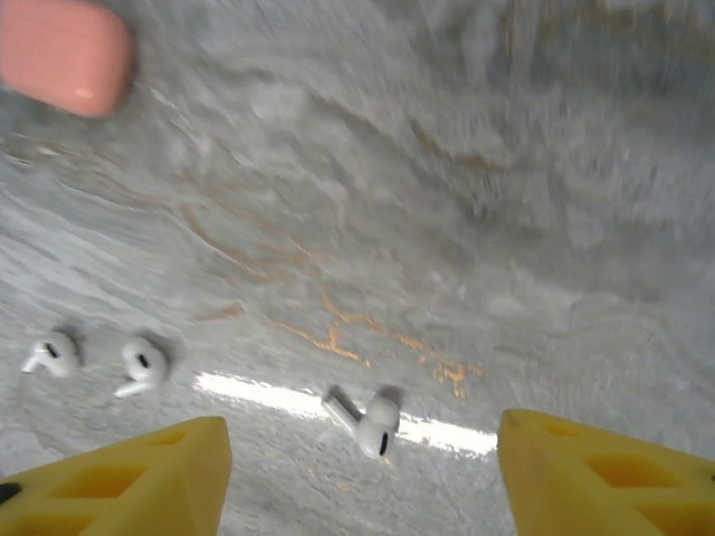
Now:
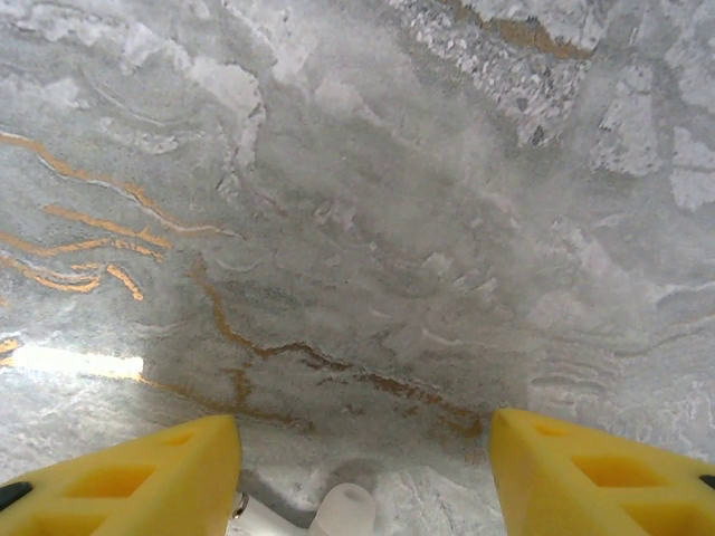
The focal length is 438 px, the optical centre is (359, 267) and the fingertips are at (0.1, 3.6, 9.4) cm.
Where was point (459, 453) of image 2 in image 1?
[451, 390]
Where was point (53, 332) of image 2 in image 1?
[253, 300]
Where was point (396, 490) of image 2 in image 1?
[414, 407]
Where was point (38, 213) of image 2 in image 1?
[252, 244]
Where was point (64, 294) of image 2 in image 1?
[260, 284]
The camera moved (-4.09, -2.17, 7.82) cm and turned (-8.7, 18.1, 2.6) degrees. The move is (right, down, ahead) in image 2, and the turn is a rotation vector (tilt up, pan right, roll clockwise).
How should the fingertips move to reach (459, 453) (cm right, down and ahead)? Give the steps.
In image 1: (451, 390)
Lens distortion: small
Without the rotation = (451, 390) rotated by (8.7, -18.1, -2.6) degrees = (314, 318)
Shift in x = 314 - 459 = -145 px
Pixels from centre = 314 - 359 = -45 px
Depth = (focal length × move right - pixels from centre × move ahead) / shift = (438 × (-4.09) - (-45) × 7.82) / (-145) = (-1791.42 - (-351.9)) / (-145) = -1439.52 / (-145) = 9.9 cm
Right of the camera = (x - centre x) × depth / focal length = (459 - 359) × 9.9 / 438 = 2.3 cm
Down from the camera = (y - centre y) × depth / focal length = (453 - 267) × 9.9 / 438 = 4.2 cm
From the fingertips = (right, down, depth) - fingertips = (2.3, 4.2, 9.9) - (0.1, 3.6, 9.4) = (2.2, 0.6, 0.5) cm
If I closed now, would that point be between the fingertips? maybe
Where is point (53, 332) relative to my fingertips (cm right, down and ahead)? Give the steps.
In image 1: (253, 300)
Lens distortion: small
Without the rotation = (253, 300) rotated by (8.7, -18.1, -2.6) degrees = (89, 242)
Shift in y = 242 - 332 = -90 px
Pixels from centre = 242 - 267 = -25 px
Depth = (focal length × move down - pixels from centre × move ahead) / shift = (438 × (-2.17) - (-25) × 7.82) / (-90) = (-950.46 - (-195.5)) / (-90) = -754.96 / (-90) = 8.4 cm
Right of the camera ≈ -6.0 cm
Down from the camera ≈ 1.3 cm
From the fingertips = (right, down, depth) - fingertips = (-6.0, 1.3, 8.4) - (0.1, 3.6, 9.4) = (-6.1, -2.3, -1.0) cm
If I closed now, would that point be between the fingertips? no
